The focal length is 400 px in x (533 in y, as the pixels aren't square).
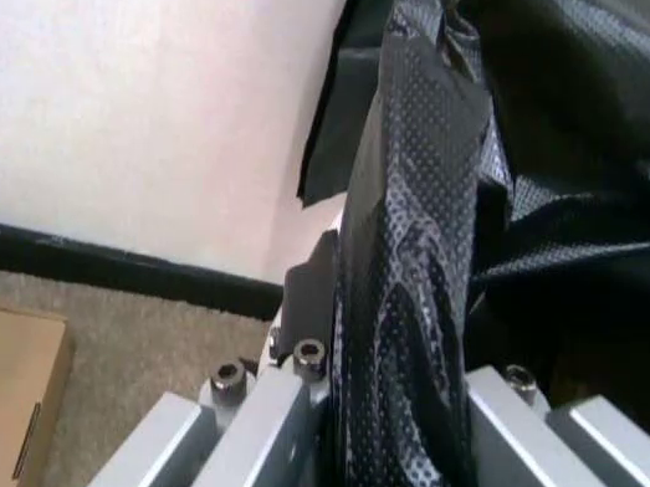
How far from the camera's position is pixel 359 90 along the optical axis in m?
0.321

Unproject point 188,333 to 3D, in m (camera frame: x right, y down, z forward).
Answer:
(-0.170, 0.084, 0.492)

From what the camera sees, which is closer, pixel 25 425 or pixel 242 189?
pixel 25 425

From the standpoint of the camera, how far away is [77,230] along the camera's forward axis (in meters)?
0.426

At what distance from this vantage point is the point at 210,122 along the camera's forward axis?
374mm

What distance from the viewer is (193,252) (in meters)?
0.470

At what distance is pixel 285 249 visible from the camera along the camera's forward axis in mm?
485

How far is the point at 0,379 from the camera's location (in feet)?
1.089

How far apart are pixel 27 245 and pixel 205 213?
7.75 inches

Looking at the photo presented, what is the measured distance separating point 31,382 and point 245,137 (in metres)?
0.254

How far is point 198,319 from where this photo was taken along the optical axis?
505mm

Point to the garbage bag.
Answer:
[411,280]

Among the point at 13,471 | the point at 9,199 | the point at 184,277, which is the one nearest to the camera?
the point at 13,471

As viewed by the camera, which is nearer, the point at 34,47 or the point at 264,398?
the point at 264,398

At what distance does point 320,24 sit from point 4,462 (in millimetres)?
370

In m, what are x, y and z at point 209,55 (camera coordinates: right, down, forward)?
(-0.098, -0.119, 0.340)

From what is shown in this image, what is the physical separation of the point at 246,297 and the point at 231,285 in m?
0.025

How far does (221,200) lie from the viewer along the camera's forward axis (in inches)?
16.93
